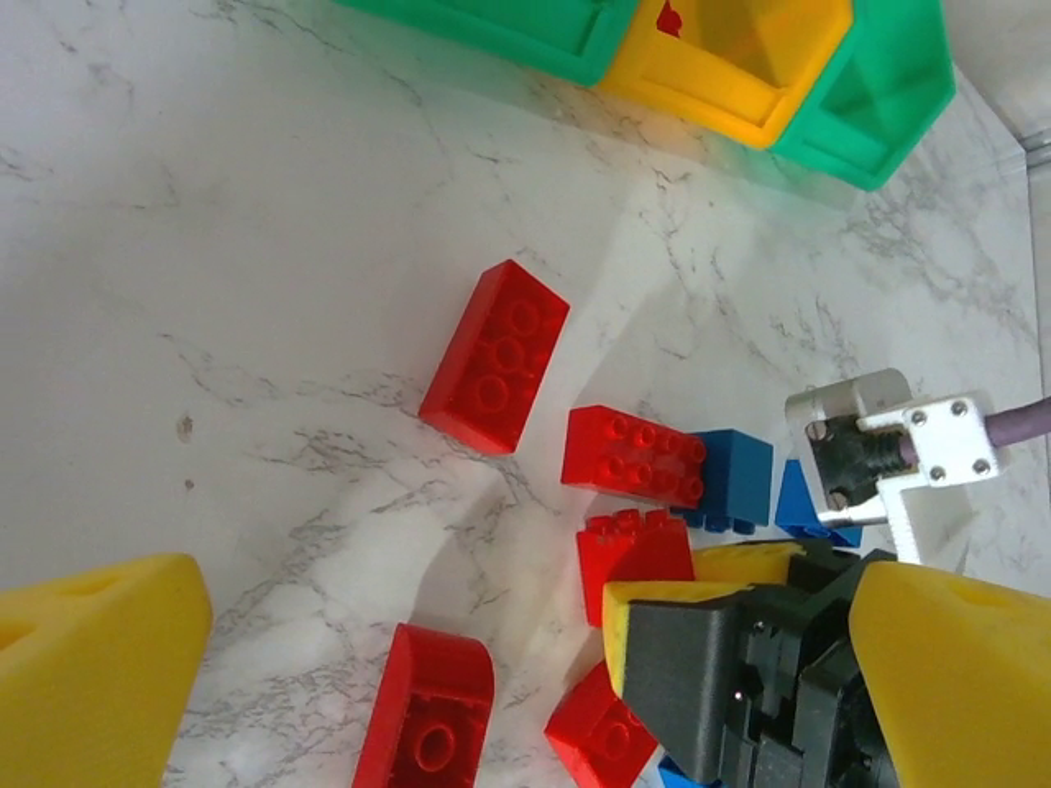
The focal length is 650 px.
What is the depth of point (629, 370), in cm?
29.5
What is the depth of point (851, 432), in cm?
16.8
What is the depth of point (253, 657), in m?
0.188
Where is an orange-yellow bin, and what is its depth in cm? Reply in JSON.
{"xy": [779, 56], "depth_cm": 32.1}
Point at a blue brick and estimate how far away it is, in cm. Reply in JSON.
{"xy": [739, 467], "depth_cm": 28.2}
